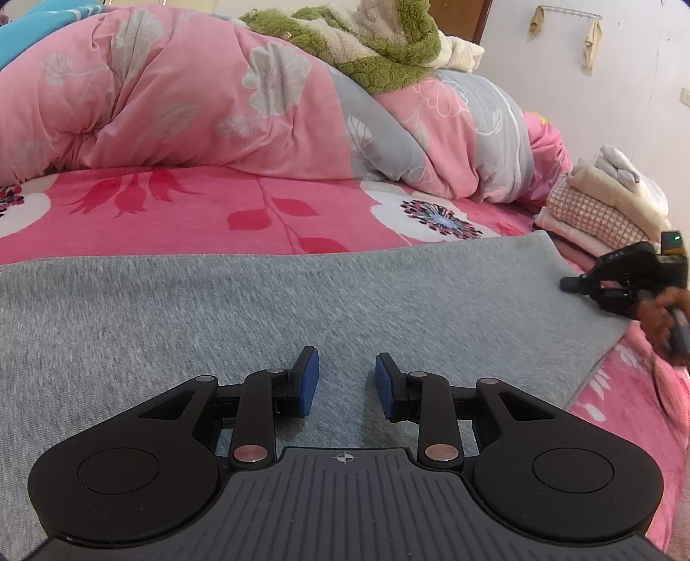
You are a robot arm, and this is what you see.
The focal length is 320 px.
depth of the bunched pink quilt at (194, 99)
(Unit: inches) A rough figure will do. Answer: 11 in
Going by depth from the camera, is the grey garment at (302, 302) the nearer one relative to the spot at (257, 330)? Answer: No
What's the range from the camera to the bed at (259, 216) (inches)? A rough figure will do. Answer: 12 in
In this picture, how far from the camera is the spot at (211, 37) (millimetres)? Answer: 276 mm
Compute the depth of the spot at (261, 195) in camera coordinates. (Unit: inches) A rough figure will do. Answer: 14 in
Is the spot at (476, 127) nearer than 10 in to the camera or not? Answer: No
